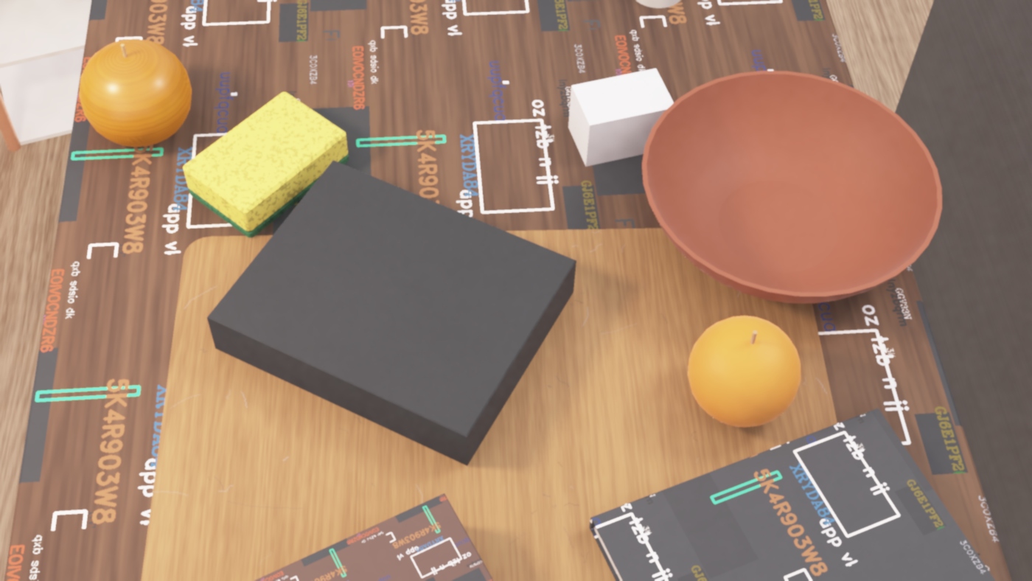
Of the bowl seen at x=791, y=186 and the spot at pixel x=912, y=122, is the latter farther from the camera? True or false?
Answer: true
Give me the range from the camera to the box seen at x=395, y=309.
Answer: 81.8 cm
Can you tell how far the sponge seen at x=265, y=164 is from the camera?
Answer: 89.3 cm
